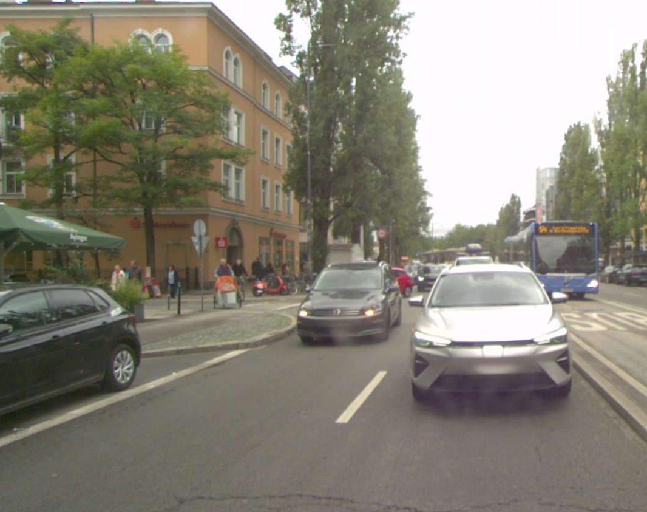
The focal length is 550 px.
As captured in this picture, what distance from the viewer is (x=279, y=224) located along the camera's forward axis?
46913 mm

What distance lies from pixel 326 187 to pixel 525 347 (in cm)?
3144

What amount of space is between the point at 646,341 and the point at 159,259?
3144 cm

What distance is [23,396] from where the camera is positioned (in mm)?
6424

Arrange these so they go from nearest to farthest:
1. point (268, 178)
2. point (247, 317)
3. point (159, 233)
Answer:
point (247, 317) → point (159, 233) → point (268, 178)

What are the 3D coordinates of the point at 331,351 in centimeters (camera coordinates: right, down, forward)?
(24, 187, 1102)

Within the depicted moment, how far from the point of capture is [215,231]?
36.3m

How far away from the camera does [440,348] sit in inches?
214

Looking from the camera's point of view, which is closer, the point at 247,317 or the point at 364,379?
the point at 364,379

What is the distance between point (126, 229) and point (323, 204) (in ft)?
38.1

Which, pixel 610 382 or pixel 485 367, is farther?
pixel 610 382

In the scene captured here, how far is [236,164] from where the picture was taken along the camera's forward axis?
108 feet

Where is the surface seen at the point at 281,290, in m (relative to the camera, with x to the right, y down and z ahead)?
(-1.71, 1.68, 28.78)

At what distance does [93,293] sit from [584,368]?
11.7 m

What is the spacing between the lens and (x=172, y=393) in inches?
327

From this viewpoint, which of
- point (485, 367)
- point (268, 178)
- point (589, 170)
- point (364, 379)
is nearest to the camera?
point (485, 367)

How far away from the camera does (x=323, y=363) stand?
984 centimetres

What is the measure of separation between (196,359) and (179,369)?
2.80 ft

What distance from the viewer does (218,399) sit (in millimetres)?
7764

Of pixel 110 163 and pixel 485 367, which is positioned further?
pixel 110 163

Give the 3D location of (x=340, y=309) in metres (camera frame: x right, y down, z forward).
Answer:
(0.41, 1.02, 10.83)

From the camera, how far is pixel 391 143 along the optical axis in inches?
1325

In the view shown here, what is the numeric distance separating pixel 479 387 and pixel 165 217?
33297 millimetres
